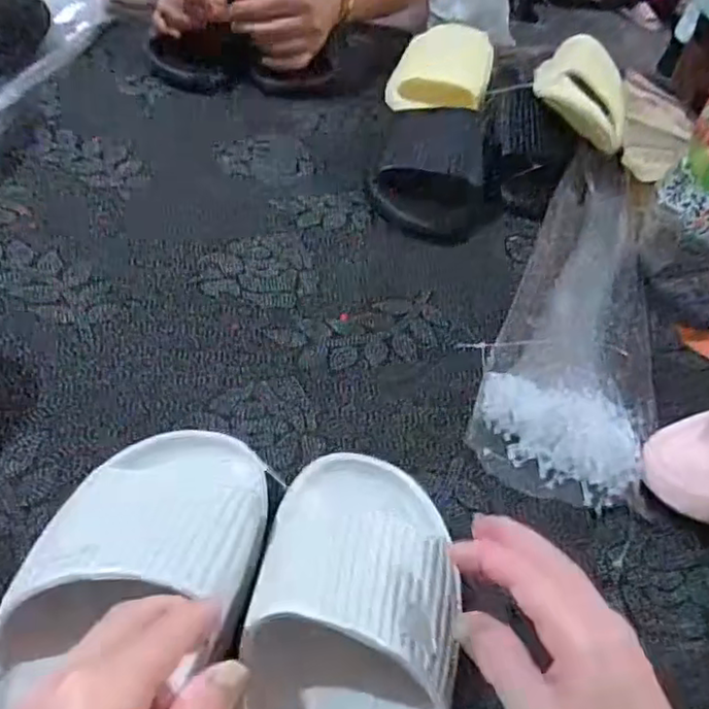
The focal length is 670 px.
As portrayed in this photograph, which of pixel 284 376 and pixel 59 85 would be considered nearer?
pixel 284 376

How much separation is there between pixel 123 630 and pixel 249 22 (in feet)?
2.144

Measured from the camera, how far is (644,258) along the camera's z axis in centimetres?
61.1

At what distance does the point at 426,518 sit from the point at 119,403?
0.715 feet

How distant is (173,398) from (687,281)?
431 mm

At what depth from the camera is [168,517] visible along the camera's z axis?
1.148ft

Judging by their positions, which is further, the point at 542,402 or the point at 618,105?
the point at 618,105

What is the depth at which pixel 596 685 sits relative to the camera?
0.901ft

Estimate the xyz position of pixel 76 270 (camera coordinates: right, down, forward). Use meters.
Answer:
(-0.218, -0.066, 0.530)

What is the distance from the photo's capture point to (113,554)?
32.6 centimetres

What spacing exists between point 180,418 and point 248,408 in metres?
0.046

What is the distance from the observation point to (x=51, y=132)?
2.109 feet

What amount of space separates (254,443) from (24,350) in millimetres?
176

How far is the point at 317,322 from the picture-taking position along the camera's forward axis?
0.533 metres

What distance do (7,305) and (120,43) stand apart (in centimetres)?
40.2

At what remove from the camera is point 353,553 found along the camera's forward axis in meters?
0.342

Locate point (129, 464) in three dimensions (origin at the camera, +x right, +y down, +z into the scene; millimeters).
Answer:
(-131, 64, 392)

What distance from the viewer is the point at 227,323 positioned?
519 mm

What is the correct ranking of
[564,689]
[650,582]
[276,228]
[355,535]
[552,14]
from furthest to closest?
[552,14], [276,228], [650,582], [355,535], [564,689]

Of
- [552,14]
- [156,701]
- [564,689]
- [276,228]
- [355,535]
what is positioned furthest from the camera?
[552,14]

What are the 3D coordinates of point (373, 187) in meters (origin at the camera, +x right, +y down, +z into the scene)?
(0.018, -0.160, 0.644)

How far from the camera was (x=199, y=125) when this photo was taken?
70.1 centimetres

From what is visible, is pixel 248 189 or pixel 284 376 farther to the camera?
pixel 248 189
